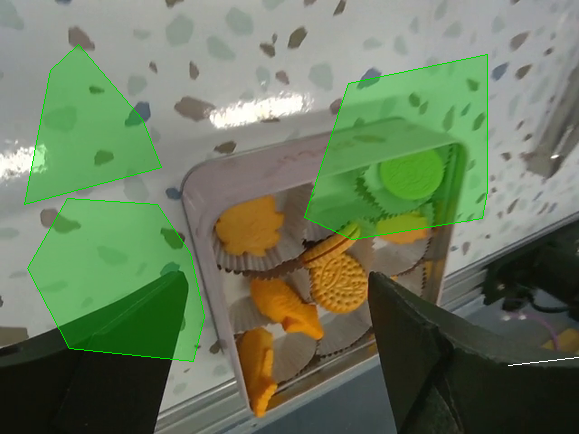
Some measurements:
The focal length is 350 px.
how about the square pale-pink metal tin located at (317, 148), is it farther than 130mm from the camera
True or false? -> True
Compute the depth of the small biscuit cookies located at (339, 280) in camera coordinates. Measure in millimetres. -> 269
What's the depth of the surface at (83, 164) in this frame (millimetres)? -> 182
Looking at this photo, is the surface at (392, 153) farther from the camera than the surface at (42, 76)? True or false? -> True
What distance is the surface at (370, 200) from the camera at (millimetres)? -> 247
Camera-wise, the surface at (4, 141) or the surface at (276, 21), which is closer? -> surface at (4, 141)
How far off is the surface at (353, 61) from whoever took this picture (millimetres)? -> 226
